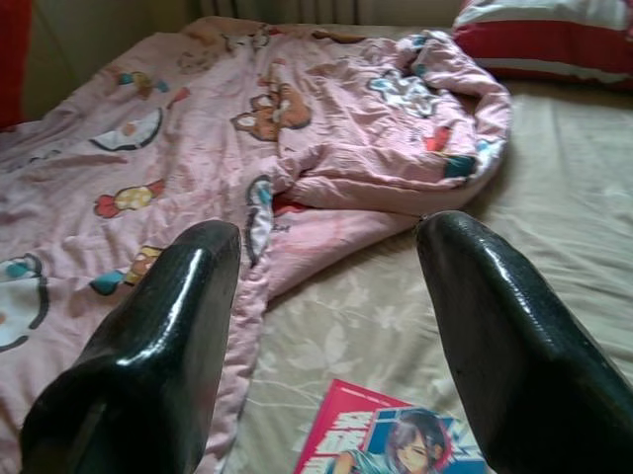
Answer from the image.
**Question:** How far is the spot at pixel (471, 198) from where the picture was taken? Roughly is fine.
**Answer:** 573 millimetres.

**Question:** The spot at pixel (534, 89) is how far from the camera? Roughly is fine.
**Answer:** 836 millimetres.

**Question:** Tell me the distance between the comic book at (396, 445) and the spot at pixel (400, 348). Roughly is fine.
**Answer:** 103 millimetres.

**Question:** Of the spot at pixel (125, 166) and the comic book at (396, 445), which lies nearer to the camera?
**Answer:** The comic book at (396, 445).

**Question:** From the camera's point of view, which is nearer: the spot at pixel (23, 140) or the spot at pixel (397, 393)?
**Answer:** The spot at pixel (397, 393).

**Question:** What's the depth of the spot at pixel (337, 360) in this frame? Roughly is fine.
**Answer:** 418 millimetres.

**Question:** the depth at the spot at pixel (400, 348)? Roughly is fine.
**Answer:** 423 millimetres.

